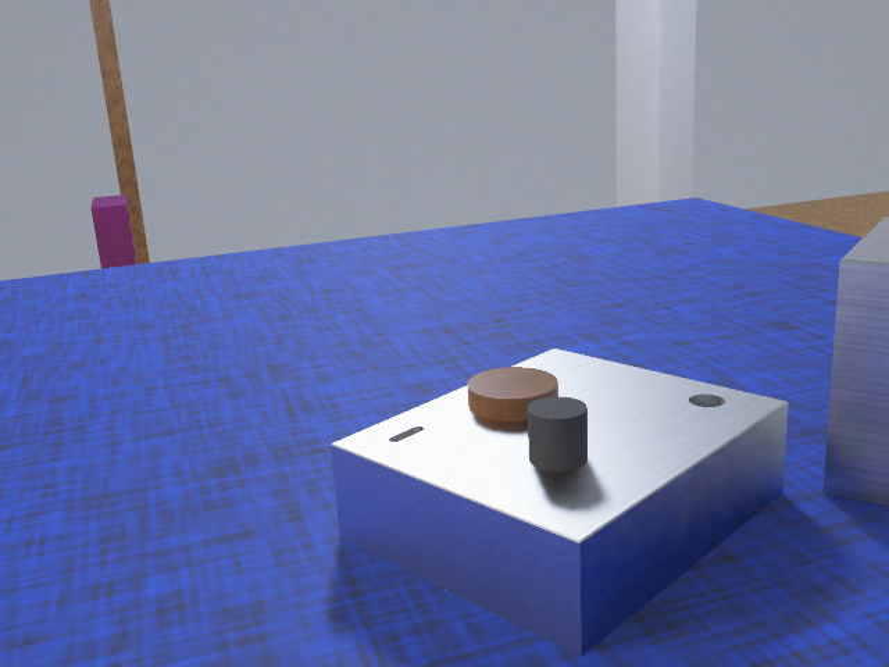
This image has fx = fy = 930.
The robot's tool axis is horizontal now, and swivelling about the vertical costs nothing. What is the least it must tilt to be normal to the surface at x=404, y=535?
0 deg

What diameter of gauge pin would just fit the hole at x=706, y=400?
0.013 m

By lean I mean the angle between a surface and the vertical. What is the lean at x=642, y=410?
90 deg

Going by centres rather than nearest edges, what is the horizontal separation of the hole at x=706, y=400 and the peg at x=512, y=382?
0.070 m

